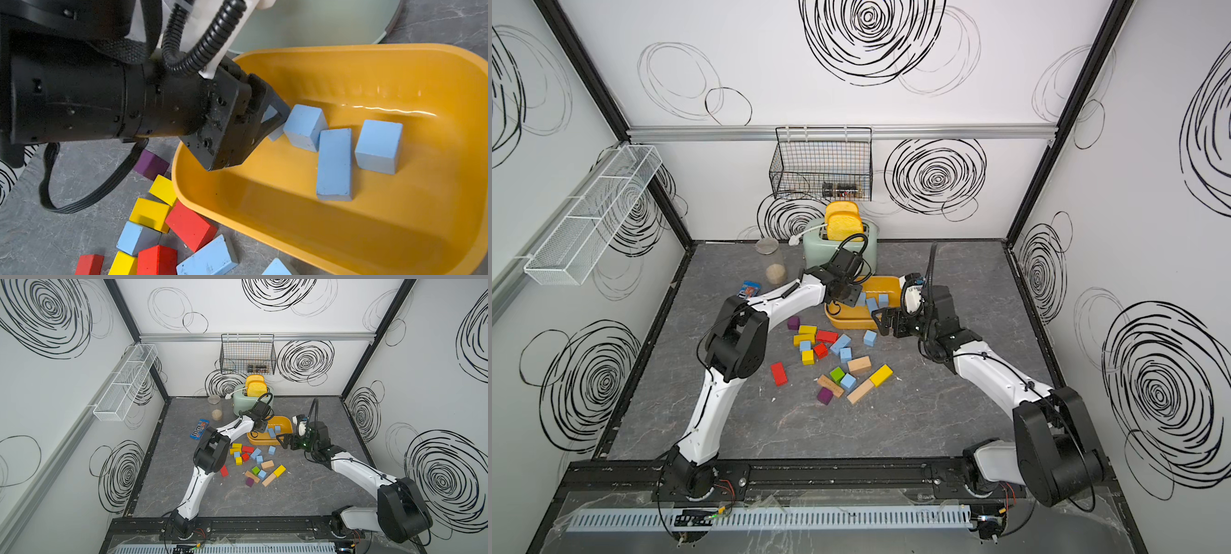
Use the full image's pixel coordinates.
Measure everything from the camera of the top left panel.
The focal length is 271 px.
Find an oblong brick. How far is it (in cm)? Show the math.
Position in the image: (334, 163)
Opposite edges: (333, 200), (334, 129)
Size in pixels = sqrt((334 - 333)^2 + (200 - 129)^2) = 71 px
True size: about 6.2 cm
Depth = focal length * true size / size in pixels = 271 * 6.2 / 71 = 23.7 cm
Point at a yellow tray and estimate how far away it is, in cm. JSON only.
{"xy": [481, 120], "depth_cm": 18.1}
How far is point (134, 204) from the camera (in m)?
0.369
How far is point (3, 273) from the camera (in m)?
0.443
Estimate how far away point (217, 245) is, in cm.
26.6
